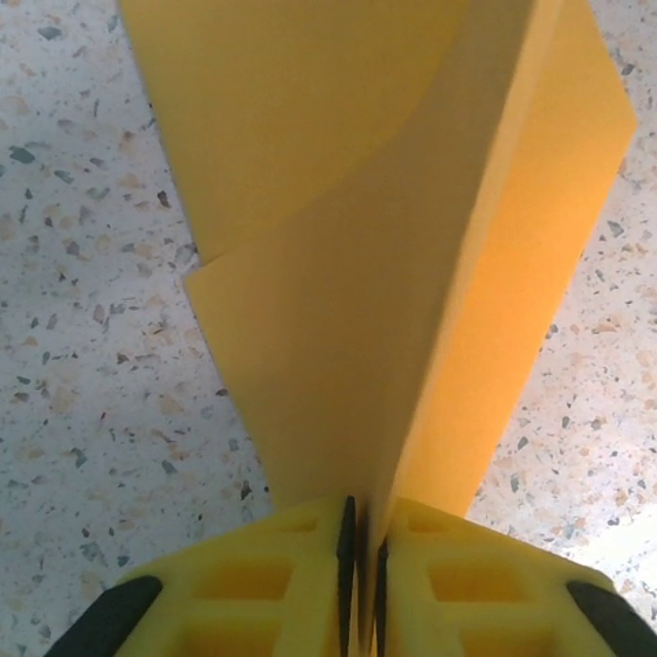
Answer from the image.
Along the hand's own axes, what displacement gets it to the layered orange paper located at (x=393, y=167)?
0.2 in to the right, then 2.1 in up, then 1.7 in forward
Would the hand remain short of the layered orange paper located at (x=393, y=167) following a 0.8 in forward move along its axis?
yes
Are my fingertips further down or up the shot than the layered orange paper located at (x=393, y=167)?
down
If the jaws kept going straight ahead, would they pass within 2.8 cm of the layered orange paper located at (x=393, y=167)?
no
